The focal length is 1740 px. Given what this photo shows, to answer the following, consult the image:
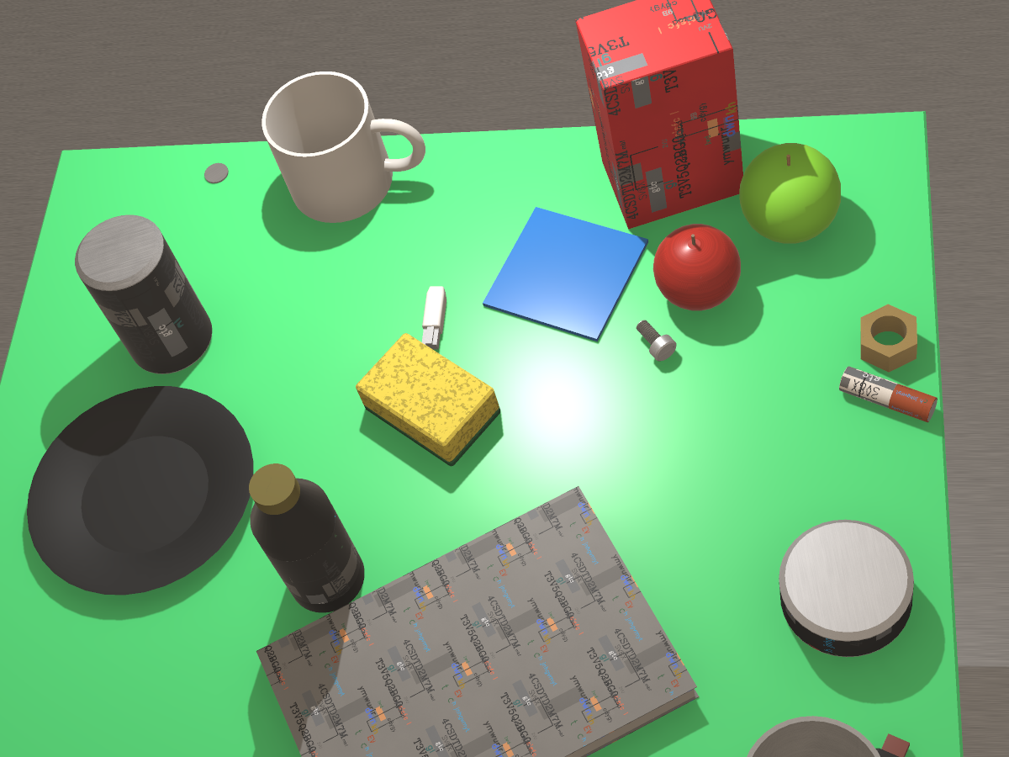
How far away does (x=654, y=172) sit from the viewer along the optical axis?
1.277 meters

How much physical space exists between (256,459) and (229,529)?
6.6cm

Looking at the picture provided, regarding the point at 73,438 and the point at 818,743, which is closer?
the point at 818,743

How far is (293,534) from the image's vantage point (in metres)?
1.111

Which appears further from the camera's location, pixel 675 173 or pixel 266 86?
pixel 266 86

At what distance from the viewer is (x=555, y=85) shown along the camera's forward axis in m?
2.560

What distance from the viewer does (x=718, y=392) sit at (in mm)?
1238

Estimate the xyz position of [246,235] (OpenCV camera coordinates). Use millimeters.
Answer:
(-206, -114, 1385)

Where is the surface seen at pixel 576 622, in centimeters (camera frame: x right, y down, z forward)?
(4.7, 16.1, 114.3)

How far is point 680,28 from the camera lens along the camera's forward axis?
47.43 inches

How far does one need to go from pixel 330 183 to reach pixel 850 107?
1.296m

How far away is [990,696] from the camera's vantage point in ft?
6.482

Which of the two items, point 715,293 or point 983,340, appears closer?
point 715,293

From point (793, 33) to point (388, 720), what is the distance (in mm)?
1659

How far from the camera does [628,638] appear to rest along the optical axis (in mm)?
1131

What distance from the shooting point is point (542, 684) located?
1.125 m

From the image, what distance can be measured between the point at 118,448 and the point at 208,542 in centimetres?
12.0
